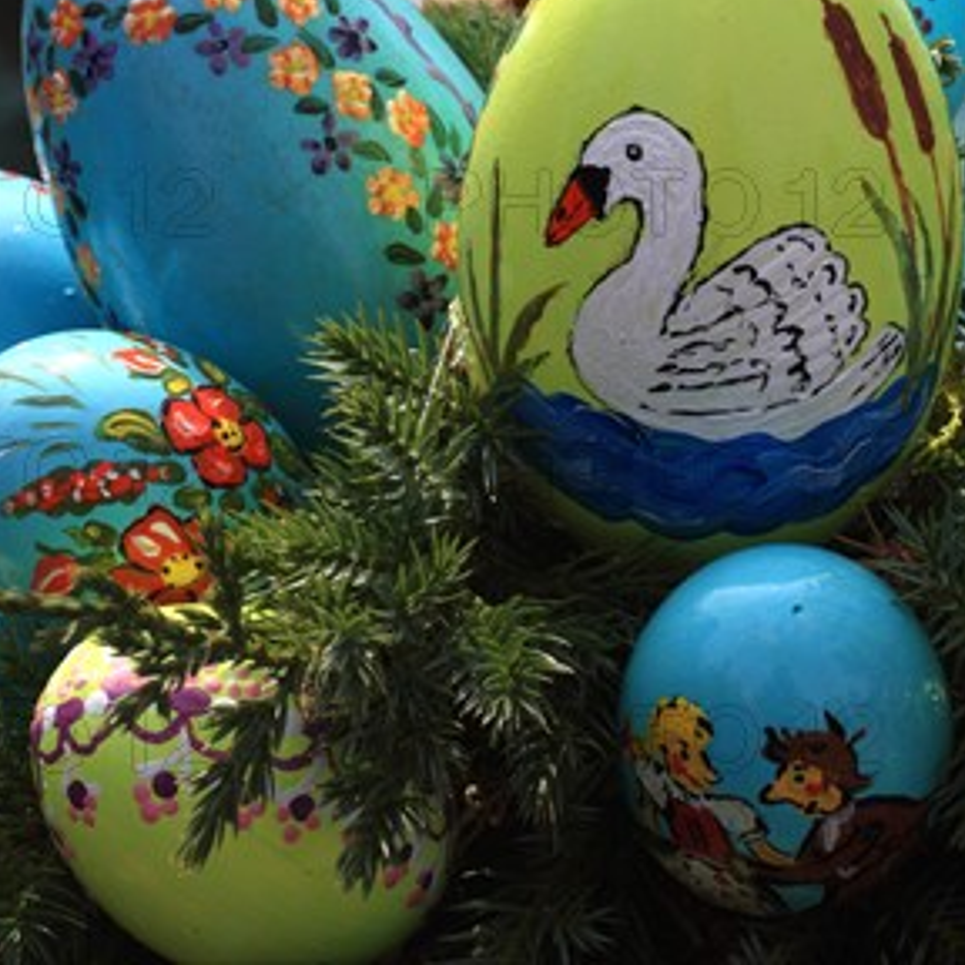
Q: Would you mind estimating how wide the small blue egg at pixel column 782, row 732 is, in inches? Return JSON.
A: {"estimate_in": 1.8}
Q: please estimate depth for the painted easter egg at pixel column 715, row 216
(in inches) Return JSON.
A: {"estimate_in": 19.0}
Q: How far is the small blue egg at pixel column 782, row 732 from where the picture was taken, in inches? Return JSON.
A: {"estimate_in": 18.7}
